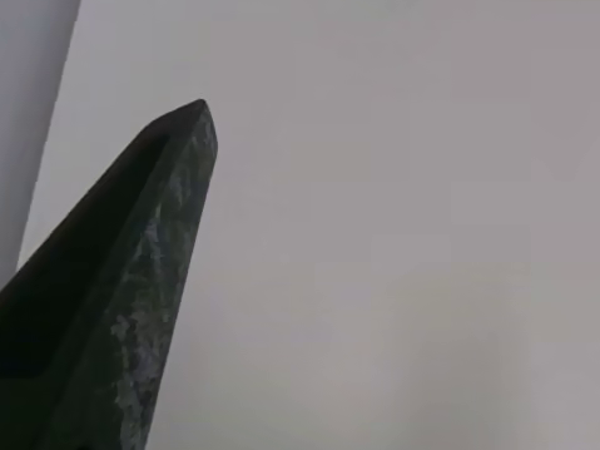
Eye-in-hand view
Question: How far would I have to move to get from point (279, 387) to point (15, 345) in a straight line in cm?
Answer: 23.0 centimeters

Question: How far would I have to move to get from point (589, 424) to point (143, 99) in a straight line in cm?
Answer: 25.8 centimeters

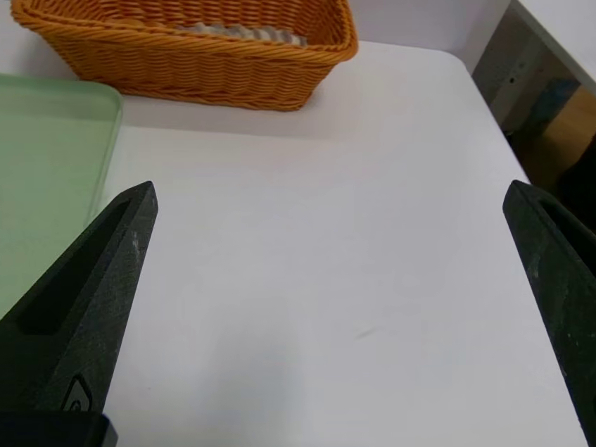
Question: How far would I have to move to get from point (384, 241) to point (416, 129) in a straight line in cm?
Answer: 16.3 centimeters

Question: How far would I have to move to get from point (525, 49) to point (24, 191) in a straight line in cm?
Answer: 89.4 centimeters

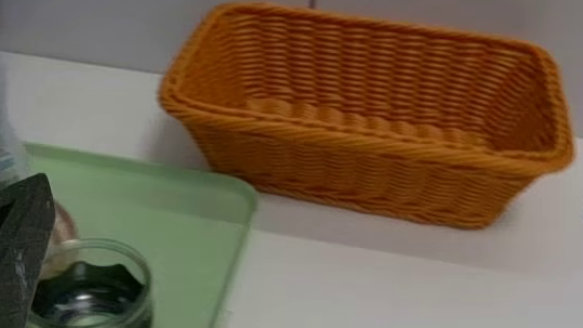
Question: How far would I have to move to get from point (140, 206) to point (394, 175) in a straight line in cm?
Answer: 19.0 centimeters

Question: How far would I have to move to get from point (345, 302) to point (463, 61) in a straight line in cm?
Answer: 25.8 centimeters

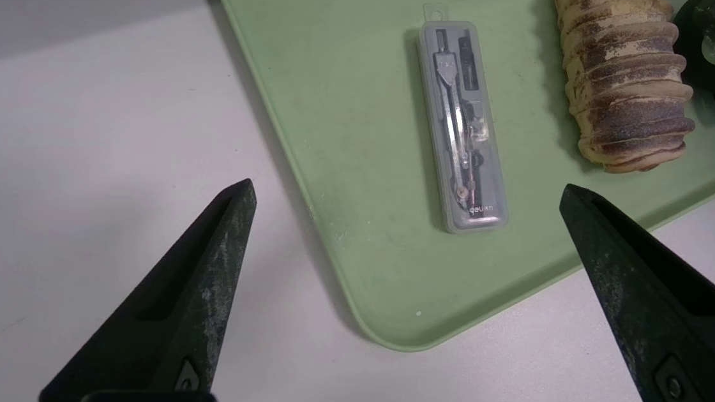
Question: How far would I have to move to get from point (296, 232) to point (656, 22) in a straight line in cm?
Answer: 23.9 centimeters

Question: How far would I have to move to get from point (340, 290) to point (227, 71) in a straight line in cm?
Answer: 13.6 centimeters

